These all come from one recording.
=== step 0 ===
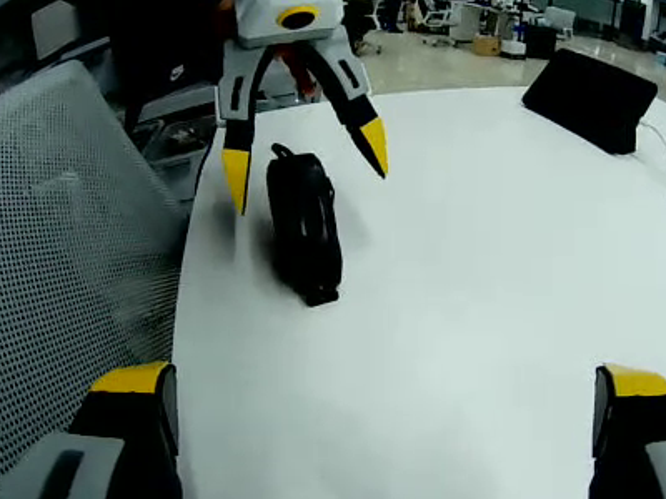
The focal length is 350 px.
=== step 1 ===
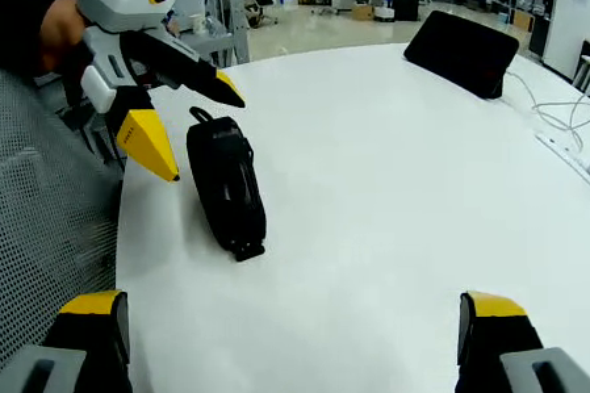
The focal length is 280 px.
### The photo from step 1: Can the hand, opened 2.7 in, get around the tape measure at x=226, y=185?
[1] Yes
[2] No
1

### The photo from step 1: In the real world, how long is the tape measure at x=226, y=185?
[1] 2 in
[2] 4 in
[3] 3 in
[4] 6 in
2

